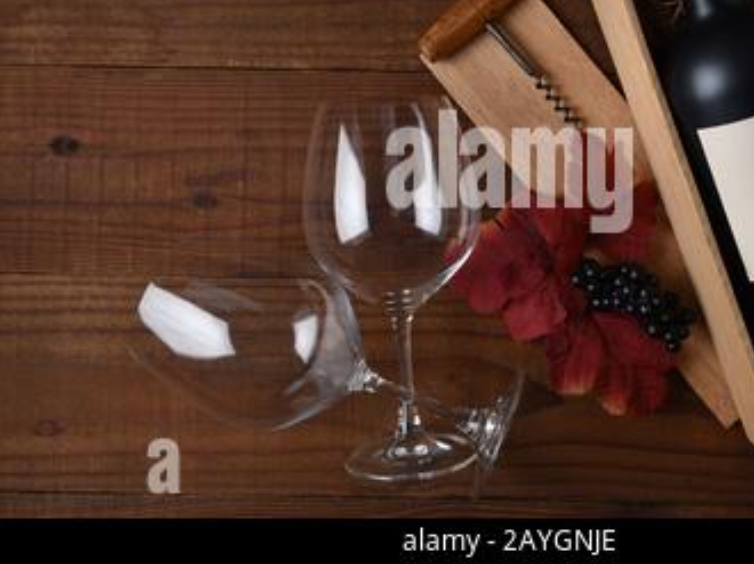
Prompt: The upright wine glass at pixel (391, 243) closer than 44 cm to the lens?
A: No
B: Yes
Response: A

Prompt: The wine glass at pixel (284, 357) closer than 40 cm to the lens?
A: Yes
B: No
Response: B

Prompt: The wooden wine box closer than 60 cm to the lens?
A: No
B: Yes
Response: A

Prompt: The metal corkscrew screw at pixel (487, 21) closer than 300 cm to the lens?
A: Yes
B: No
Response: A

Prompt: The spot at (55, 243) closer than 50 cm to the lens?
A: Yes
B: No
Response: B

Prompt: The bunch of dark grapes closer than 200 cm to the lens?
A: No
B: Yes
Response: B

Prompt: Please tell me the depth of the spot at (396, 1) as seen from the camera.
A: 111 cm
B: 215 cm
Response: A

